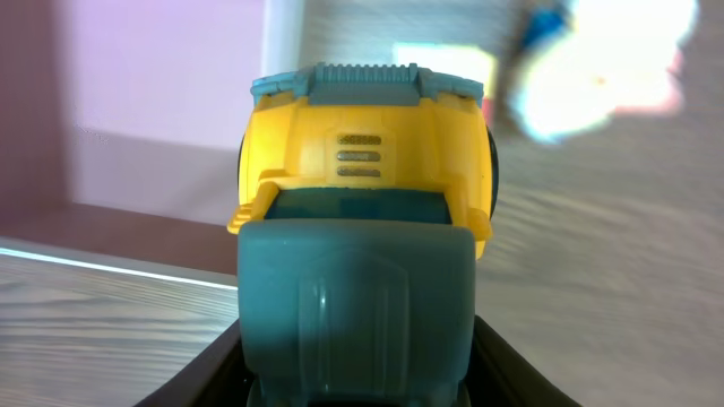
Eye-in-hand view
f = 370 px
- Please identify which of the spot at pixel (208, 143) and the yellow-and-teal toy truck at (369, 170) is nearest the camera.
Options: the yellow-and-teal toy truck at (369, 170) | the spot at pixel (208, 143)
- the yellow-and-teal toy truck at (369, 170)
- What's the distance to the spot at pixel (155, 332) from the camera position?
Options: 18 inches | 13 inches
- 13 inches
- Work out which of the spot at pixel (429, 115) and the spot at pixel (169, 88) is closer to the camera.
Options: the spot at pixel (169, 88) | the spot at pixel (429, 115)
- the spot at pixel (429, 115)
